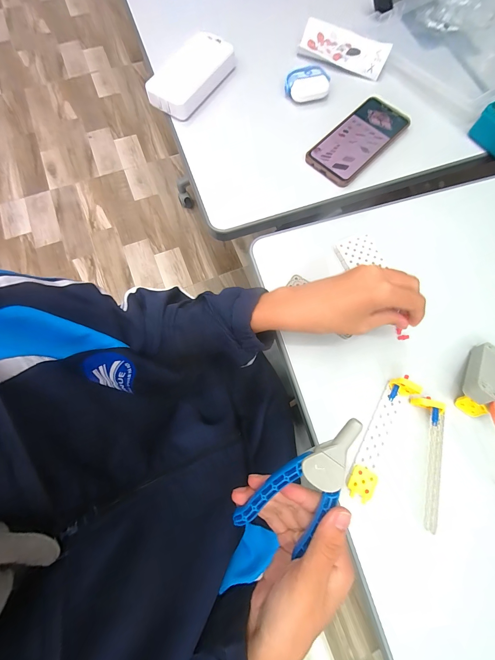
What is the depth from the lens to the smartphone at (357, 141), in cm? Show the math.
Opposite edges: (321, 174), (392, 106)
Real span parallel to the image plane ~ 14.3 cm
Span in pixels = sqrt((392 - 321)**2 + (174 - 106)**2) = 98 px
Focal length ~ 280 px
Depth = focal length * real span / span in pixels = 280 * 14.3 / 98 = 40.9 cm
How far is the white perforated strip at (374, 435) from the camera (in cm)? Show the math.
Opposite edges: (394, 380), (348, 479)
Real span parallel to the image plane ~ 11.9 cm
Span in pixels = sqrt((394 - 348)**2 + (479 - 380)**2) = 109 px
Depth = focal length * real span / span in pixels = 280 * 11.9 / 109 = 30.6 cm
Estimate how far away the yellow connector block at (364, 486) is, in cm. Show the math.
Opposite edges: (365, 467), (353, 497)
Real span parallel to the image plane ~ 3.4 cm
Span in pixels = sqrt((365 - 353)**2 + (497 - 467)**2) = 32 px
Depth = focal length * real span / span in pixels = 280 * 3.4 / 32 = 29.8 cm
